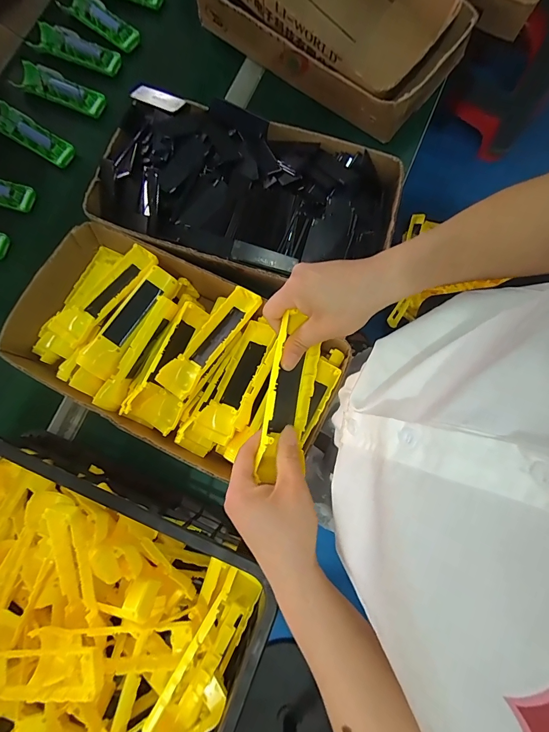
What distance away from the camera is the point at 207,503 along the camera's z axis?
1.626 feet

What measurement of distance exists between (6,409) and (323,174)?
2.098 feet

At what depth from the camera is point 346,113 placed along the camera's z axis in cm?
60.0

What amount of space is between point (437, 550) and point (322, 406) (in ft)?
0.87

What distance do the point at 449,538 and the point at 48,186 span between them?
0.77 metres

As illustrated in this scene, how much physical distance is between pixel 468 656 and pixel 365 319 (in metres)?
0.22

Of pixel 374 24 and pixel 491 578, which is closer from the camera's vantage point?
pixel 491 578

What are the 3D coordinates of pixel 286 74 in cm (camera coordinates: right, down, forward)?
(2.0, -49.6, 61.9)

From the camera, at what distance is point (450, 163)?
4.894ft

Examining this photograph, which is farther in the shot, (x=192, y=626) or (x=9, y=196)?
(x=9, y=196)

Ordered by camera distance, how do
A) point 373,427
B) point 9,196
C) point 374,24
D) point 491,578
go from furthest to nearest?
point 374,24 → point 9,196 → point 373,427 → point 491,578

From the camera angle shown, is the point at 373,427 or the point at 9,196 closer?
the point at 373,427

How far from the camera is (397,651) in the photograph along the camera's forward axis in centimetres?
19.8

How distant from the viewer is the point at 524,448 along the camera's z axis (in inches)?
6.99

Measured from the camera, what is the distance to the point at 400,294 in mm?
292

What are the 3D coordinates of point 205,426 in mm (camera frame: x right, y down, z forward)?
(-87, 75, 453)

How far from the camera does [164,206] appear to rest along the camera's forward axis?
20.62 inches

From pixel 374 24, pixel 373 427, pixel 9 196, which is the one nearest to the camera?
pixel 373 427

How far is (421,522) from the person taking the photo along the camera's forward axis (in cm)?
20.4

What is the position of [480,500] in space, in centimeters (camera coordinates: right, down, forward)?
(10.6, 6.9, 18.7)

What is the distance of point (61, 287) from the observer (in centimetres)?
53.7

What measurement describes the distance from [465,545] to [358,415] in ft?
0.39

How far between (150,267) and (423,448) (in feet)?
1.38
